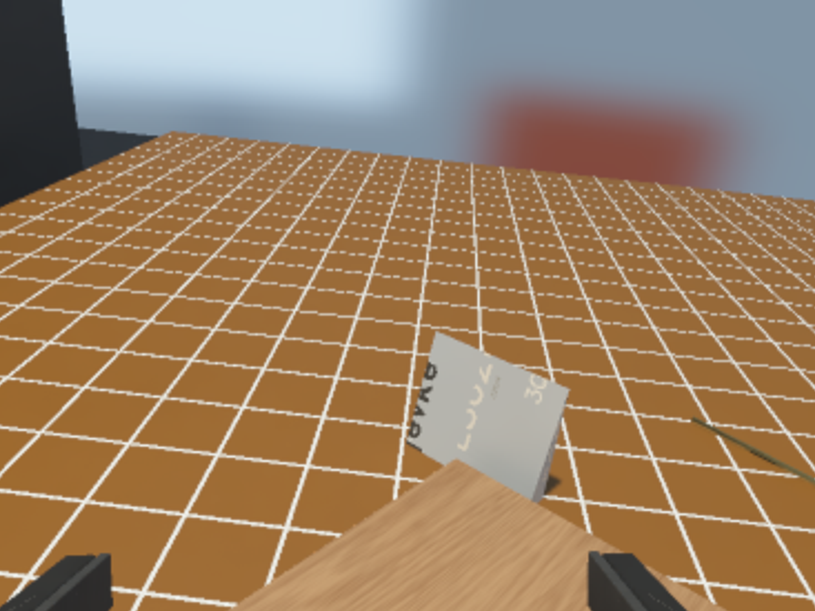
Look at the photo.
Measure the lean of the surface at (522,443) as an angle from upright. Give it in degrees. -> 13°
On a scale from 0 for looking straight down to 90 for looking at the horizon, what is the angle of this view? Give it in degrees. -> 67°
